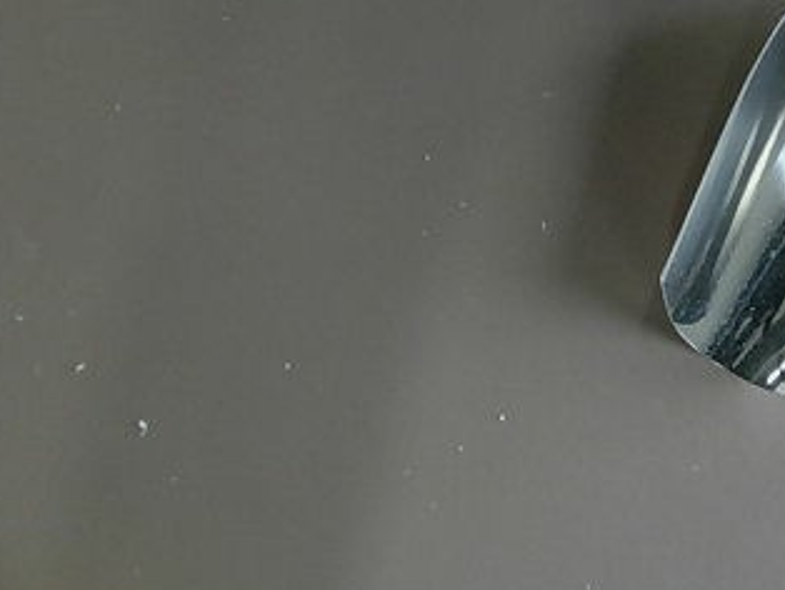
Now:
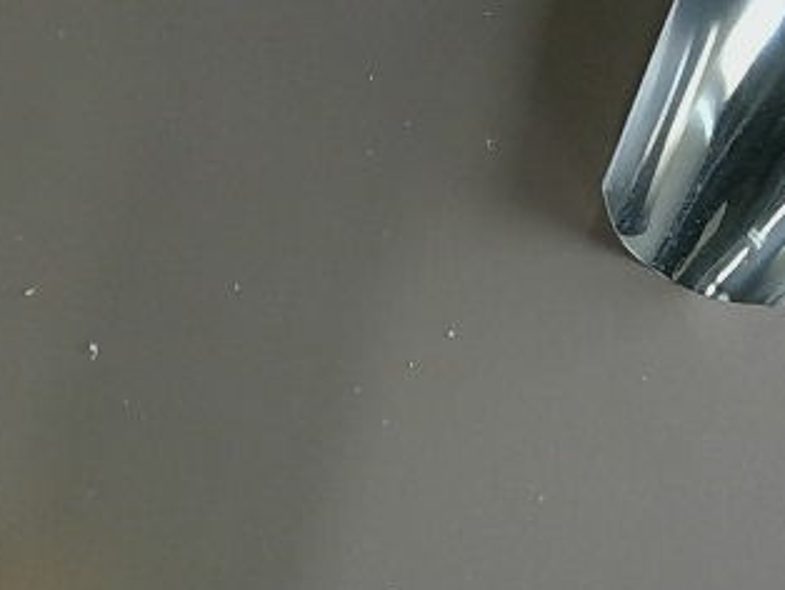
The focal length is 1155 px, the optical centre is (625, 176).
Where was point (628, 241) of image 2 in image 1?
[684, 329]
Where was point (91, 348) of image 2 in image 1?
[140, 425]
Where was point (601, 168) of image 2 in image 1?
[659, 255]
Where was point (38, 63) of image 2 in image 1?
[93, 136]
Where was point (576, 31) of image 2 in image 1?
[635, 113]
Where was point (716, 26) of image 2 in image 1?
[780, 116]
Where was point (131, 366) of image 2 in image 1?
[179, 443]
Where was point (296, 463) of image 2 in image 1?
[342, 545]
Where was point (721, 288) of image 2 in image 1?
[780, 379]
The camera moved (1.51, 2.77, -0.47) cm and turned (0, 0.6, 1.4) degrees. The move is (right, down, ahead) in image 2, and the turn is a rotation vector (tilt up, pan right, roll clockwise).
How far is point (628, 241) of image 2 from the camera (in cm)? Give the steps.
Match in image 1: (684, 329)
Lens distortion: small
Corrected for the turn = (684, 329) rotated by (0, -0.6, -1.4) degrees = (676, 328)
Parallax in y = 328 − 241 = 87 px
Pixels from centre = 328 − 176 = 152 px
Depth = (focal length × move down − pixels from centre × move ahead) ÷ parallax = (1155 × 2.77 − 152 × (-0.47)) ÷ 87 = (3199.35 − (-71.44)) ÷ 87 = 3270.79 ÷ 87 = 37.6 cm
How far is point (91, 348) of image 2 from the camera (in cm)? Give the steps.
Match in image 1: (140, 425)
Lens distortion: small
Corrected for the turn = (140, 425) rotated by (0, -0.6, -1.4) degrees = (132, 438)
Parallax in y = 438 − 348 = 90 px
Pixels from centre = 438 − 176 = 262 px
Depth = (focal length × move down − pixels from centre × move ahead) ÷ parallax = (1155 × 2.77 − 262 × (-0.47)) ÷ 90 = (3199.35 − (-123.14)) ÷ 90 = 3322.49 ÷ 90 = 36.9 cm
